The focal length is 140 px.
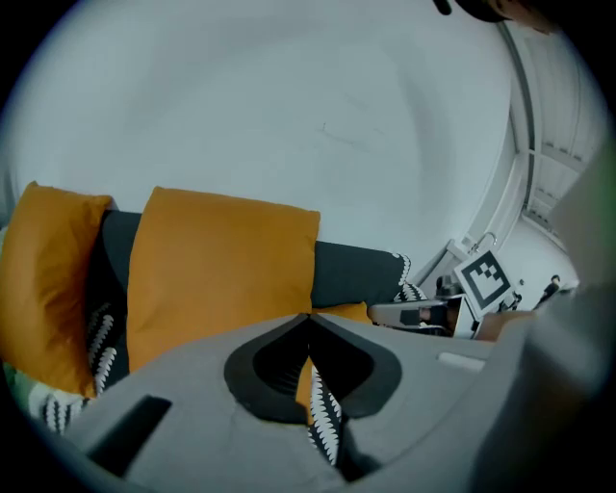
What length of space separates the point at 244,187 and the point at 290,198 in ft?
0.364

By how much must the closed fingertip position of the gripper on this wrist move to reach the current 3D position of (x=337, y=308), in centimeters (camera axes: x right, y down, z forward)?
(8.6, 16.0, 34.1)

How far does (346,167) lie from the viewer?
13.25 inches

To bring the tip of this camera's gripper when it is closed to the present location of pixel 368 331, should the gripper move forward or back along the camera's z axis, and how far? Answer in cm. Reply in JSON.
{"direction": "back", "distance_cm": 3.4}

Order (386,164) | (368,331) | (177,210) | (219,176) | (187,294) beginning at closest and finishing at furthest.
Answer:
(368,331) < (187,294) < (177,210) < (219,176) < (386,164)

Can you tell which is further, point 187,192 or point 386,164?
point 386,164

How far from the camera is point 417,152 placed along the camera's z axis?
34.3cm

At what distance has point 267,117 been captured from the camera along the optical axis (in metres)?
0.238

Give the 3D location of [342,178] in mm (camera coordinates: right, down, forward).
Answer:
(86, -168, 351)

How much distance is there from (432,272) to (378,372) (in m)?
1.101

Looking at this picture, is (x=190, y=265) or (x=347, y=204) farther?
(x=347, y=204)

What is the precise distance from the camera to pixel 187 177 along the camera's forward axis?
255mm

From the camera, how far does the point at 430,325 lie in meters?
0.130

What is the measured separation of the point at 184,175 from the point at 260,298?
0.318 metres

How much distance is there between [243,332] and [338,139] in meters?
0.386

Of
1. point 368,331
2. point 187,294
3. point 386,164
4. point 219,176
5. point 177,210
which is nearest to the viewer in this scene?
point 368,331

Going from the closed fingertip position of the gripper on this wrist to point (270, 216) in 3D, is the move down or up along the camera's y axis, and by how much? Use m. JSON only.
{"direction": "up", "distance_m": 0.108}

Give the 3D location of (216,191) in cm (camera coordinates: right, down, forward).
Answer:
(-21.3, -12.2, 29.1)

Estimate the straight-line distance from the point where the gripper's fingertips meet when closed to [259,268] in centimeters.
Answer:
15.8

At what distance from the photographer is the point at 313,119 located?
0.259 m

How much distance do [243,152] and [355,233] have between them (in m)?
0.384

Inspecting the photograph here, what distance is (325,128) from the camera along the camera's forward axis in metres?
0.275

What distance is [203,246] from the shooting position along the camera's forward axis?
0.211m

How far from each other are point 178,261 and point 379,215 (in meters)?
0.524

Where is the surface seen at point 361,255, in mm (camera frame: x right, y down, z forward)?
(179, 40, 477)

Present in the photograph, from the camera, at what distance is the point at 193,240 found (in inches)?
8.14
